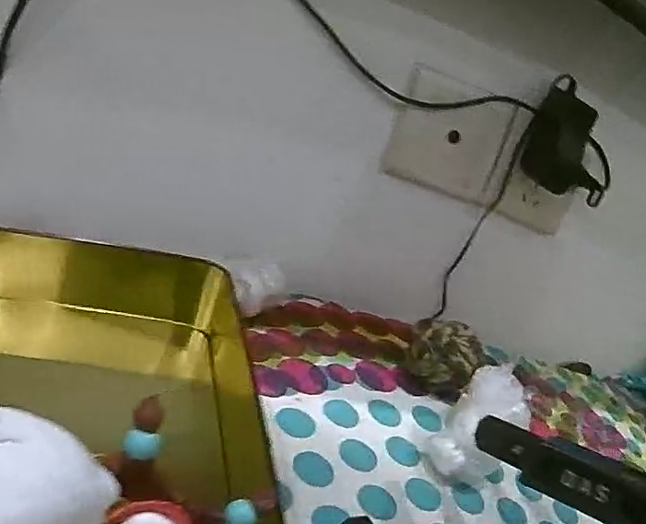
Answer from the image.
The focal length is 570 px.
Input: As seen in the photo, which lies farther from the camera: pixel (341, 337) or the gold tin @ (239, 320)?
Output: Pixel (341, 337).
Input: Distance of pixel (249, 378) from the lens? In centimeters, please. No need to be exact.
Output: 25 centimeters.
